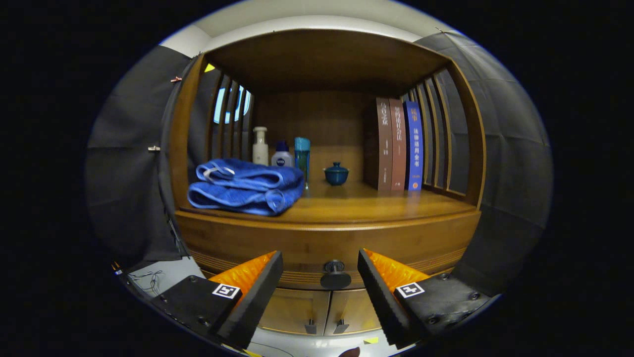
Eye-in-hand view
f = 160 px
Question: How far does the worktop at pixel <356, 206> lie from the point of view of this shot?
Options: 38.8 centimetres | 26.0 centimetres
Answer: 26.0 centimetres

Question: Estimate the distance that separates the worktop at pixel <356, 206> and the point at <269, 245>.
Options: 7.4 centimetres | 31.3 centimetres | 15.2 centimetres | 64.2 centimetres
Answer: 15.2 centimetres

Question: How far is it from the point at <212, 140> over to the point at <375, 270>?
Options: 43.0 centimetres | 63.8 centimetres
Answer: 43.0 centimetres

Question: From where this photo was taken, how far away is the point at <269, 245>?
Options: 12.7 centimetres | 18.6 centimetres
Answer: 18.6 centimetres

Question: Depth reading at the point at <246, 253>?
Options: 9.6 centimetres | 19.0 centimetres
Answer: 19.0 centimetres

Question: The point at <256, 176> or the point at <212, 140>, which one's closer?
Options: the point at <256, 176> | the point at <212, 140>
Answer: the point at <256, 176>

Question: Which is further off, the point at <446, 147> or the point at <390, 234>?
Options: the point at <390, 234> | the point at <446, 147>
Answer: the point at <446, 147>

